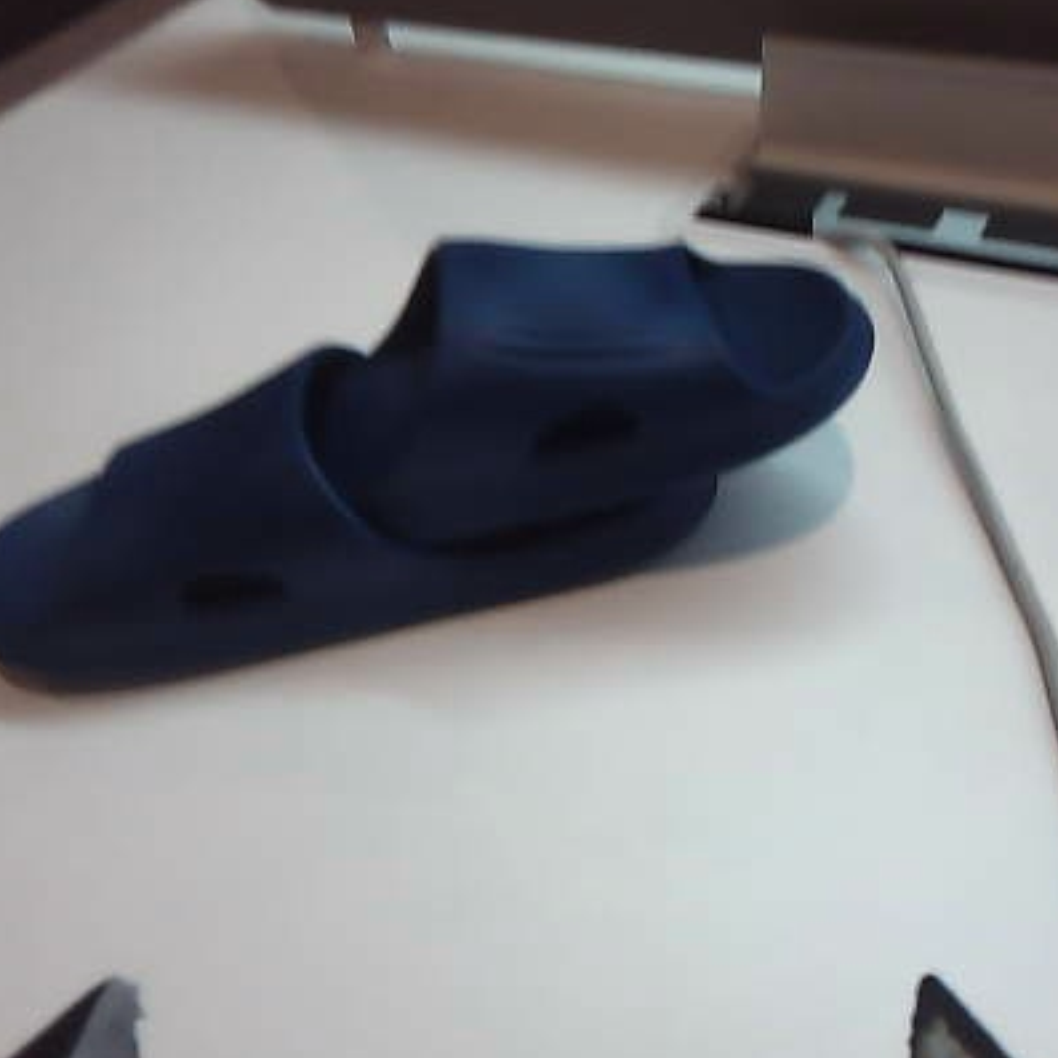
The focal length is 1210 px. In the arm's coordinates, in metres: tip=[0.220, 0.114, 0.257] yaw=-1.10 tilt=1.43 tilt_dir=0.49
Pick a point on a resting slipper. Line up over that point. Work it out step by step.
Resting slipper: at (241, 531)
Spot straight below the gripper: below the picture
Gap right in the picture ≈ -0.151 m
Gap up in the picture ≈ 0.268 m
Picture right, in the arm's axes = (cos(yaw), sin(yaw)) = (cos(-1.10), sin(-1.10)) = (0.454, -0.891)
Picture up, in the arm's axes = (-sin(yaw), cos(yaw)) = (0.891, 0.454)
Move = gap right * picture right + gap up * picture up = -0.151 * (0.454, -0.891) + 0.268 * (0.891, 0.454) = (0.170, 0.256) m
Target = tip + move = (0.220, 0.114) + (0.170, 0.256) = (0.390, 0.370) m
Length of the move = sqrt(0.170^2 + 0.256^2) = 0.307 m
Already lined up (within 0.02 m)? 0.307 >= 0.02, so no
